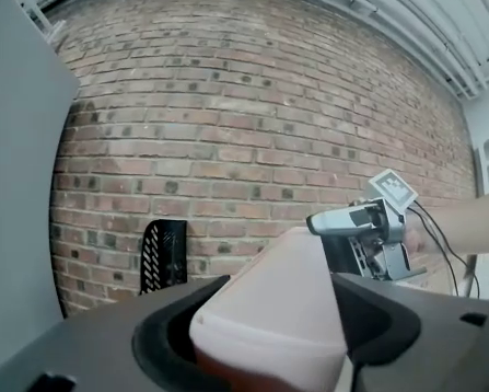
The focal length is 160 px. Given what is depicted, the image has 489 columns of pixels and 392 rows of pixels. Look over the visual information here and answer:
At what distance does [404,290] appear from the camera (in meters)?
0.051

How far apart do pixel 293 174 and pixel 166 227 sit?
434mm

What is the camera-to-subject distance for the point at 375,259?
0.161 meters

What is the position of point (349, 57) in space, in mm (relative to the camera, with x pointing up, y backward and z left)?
(753, -609, -523)

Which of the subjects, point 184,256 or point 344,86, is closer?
point 184,256

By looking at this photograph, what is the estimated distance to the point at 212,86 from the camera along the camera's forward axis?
20.74 inches

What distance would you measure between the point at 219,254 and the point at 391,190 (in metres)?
0.465

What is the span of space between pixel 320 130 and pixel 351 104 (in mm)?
247

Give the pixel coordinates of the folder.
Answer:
(273, 303)

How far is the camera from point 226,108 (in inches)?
20.70

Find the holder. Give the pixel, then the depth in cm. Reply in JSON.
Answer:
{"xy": [166, 253], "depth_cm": 47.5}

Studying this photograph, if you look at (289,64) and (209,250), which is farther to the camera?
(289,64)

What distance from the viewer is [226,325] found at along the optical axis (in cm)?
7.0

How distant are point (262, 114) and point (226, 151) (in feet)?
0.599

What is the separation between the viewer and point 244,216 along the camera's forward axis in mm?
508

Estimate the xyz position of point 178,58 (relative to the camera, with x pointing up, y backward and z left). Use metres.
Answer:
(0.519, -0.522, 0.272)

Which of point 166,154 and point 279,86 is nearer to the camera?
point 166,154

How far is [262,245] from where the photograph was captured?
1.663 feet

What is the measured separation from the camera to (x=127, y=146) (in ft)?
1.602
